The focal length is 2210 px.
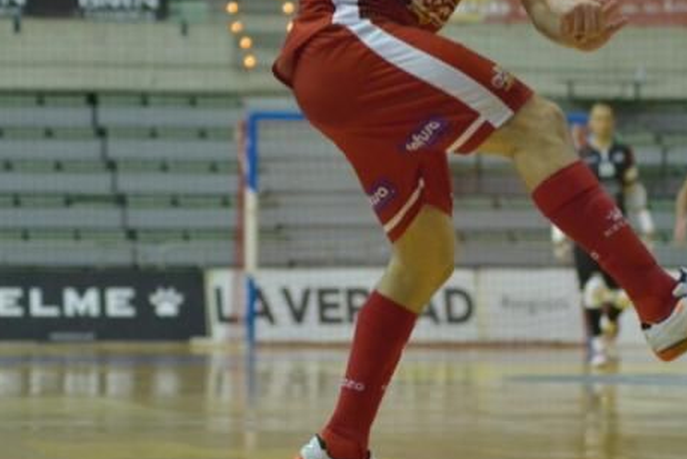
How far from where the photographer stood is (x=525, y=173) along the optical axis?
5716 millimetres

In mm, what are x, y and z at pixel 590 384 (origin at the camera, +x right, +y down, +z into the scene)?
(1751, 1101, 15631)

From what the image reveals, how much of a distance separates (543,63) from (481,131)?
20028 mm

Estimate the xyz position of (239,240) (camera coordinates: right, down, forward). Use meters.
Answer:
(-1.12, 0.11, 23.94)

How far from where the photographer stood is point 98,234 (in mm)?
23880

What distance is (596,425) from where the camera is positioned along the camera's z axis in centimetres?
1173

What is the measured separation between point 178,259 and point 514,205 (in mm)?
3792

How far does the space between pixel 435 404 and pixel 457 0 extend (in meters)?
7.65

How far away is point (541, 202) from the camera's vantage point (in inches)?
225

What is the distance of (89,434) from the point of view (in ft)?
36.0

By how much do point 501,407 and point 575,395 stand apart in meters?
1.33

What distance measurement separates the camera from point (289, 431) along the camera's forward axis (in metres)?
11.2

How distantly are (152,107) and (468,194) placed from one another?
12.4ft

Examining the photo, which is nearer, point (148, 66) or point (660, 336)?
point (660, 336)

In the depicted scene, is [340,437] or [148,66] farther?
[148,66]

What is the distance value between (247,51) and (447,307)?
16.3ft

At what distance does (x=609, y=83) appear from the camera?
2567 centimetres

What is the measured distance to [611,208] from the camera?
5.71m

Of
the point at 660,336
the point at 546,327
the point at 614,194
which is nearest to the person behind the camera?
the point at 660,336

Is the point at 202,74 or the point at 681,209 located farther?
the point at 202,74

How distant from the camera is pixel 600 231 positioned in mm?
5634

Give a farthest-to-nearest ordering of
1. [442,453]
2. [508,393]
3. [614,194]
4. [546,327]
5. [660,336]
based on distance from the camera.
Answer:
1. [546,327]
2. [614,194]
3. [508,393]
4. [442,453]
5. [660,336]

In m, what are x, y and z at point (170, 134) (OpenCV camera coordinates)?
(-1.95, -1.07, 25.08)
